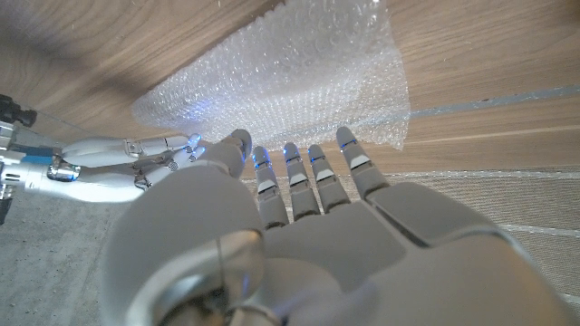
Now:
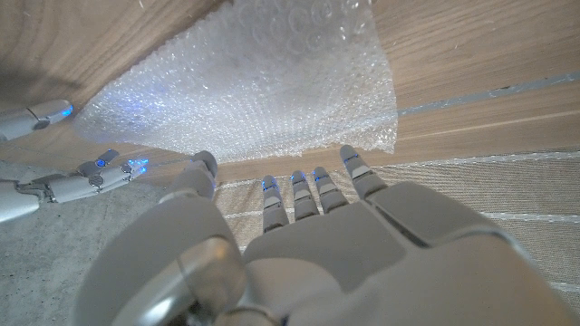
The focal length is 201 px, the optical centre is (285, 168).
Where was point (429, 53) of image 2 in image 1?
[424, 63]
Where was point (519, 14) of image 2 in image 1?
[488, 39]
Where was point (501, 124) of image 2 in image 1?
[485, 136]
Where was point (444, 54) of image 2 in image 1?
[436, 65]
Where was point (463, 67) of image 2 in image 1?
[450, 78]
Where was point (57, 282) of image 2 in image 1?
[63, 256]
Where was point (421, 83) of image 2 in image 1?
[418, 89]
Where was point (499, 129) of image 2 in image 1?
[484, 141]
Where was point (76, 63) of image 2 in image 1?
[150, 44]
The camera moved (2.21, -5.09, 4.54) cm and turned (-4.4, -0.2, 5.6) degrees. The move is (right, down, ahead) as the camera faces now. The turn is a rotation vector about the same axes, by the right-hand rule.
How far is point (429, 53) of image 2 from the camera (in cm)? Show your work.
In image 1: (424, 63)
Lens distortion: small, but non-square pixels can throw off triangulation
Depth ≈ 17.8 cm
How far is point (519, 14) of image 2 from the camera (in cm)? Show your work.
In image 1: (488, 39)
Lens distortion: small, but non-square pixels can throw off triangulation
Depth ≈ 14.3 cm
